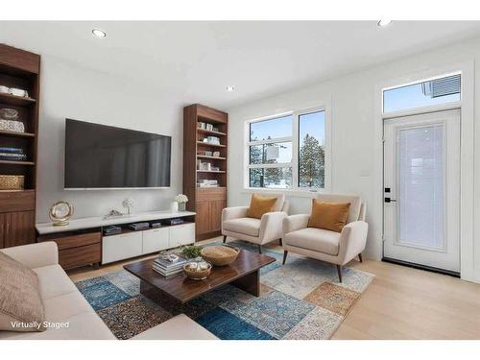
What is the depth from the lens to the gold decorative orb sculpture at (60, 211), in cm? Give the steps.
Opposite edges: (60, 200), (60, 226)
Physical size across the view ≈ 29.7 cm
Apparent size = 226 − 200 = 26 px
Focal length ≈ 240 px
Depth = focal length × physical size / apparent size = 240 × 29.7 / 26 = 274.2 cm
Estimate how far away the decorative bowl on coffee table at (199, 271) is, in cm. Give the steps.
Opposite edges: (183, 270), (211, 270)
Physical size across the view ≈ 20.6 cm
Apparent size = 211 − 183 = 28 px
Depth = focal length × physical size / apparent size = 240 × 20.6 / 28 = 176.6 cm
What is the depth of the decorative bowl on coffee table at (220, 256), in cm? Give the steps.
Opposite edges: (200, 253), (239, 253)
Physical size across the view ≈ 33.1 cm
Apparent size = 239 − 200 = 39 px
Depth = focal length × physical size / apparent size = 240 × 33.1 / 39 = 203.7 cm
